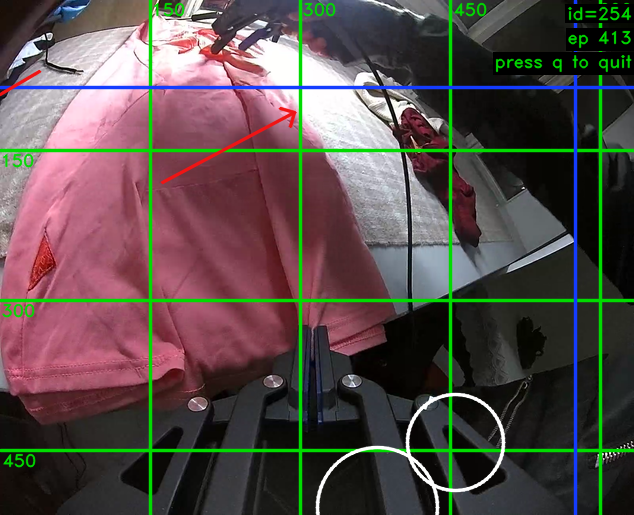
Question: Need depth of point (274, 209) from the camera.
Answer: Along the camera's viewing axis, point (274, 209) is 15.9cm out.

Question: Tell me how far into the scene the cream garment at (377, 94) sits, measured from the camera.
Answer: From where the picture was taken, the cream garment at (377, 94) is about 41.2cm away.

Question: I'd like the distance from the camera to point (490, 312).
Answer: The photo places point (490, 312) at a depth of 71.0cm.

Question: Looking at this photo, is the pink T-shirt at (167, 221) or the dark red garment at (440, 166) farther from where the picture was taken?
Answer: Comparing the dark red garment at (440, 166) and the pink T-shirt at (167, 221), the more distant object is the dark red garment.

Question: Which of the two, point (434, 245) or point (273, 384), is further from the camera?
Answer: Of the two, point (434, 245) and point (273, 384), the farther is point (434, 245).

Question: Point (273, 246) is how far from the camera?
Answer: Point (273, 246) lies at roughly 15.6cm from the camera.

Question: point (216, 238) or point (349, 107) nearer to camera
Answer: Looking at point (216, 238) and point (349, 107), what sits nearer the lens is point (216, 238).

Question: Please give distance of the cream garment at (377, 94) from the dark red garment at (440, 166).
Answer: The estimated distance from the dark red garment at (440, 166) to the cream garment at (377, 94) is 22.0cm.

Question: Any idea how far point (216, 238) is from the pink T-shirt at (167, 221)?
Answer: The distance of point (216, 238) from the pink T-shirt at (167, 221) is about 3.3cm.

